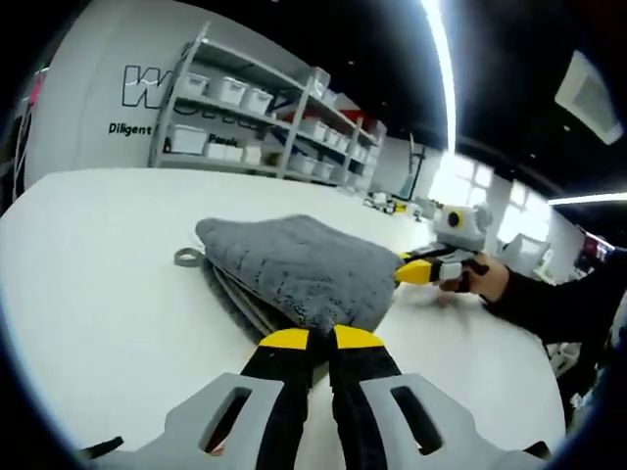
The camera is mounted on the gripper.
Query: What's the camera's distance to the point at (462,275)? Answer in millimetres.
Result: I'd estimate 273 mm.
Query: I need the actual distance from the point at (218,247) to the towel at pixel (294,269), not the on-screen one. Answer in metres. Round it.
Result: roughly 0.07 m
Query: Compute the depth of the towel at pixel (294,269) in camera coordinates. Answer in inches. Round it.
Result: Close to 6 in.
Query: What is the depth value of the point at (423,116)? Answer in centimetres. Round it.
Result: Somewhere near 358 cm.
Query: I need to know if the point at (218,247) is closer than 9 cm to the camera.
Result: nope
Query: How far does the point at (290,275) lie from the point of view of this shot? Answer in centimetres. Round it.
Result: Depth: 14 cm.
